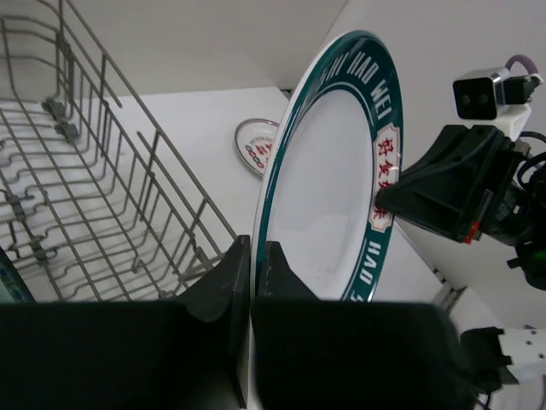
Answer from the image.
Is point x=213, y=96 located more distant from the camera compared to point x=37, y=172?
A. Yes
B. No
A

What's the distance to the small plate at pixel x=257, y=145 from the camera position?
A. 159.9 centimetres
B. 77.1 centimetres
C. 331.5 centimetres
D. 37.2 centimetres
B

depth from camera for point x=174, y=134
A. 122.9 centimetres
B. 36.5 centimetres
C. 67.0 centimetres
C

Is point x=182, y=245 or is point x=305, y=83 the farther one from the camera?
A. point x=305, y=83
B. point x=182, y=245
B

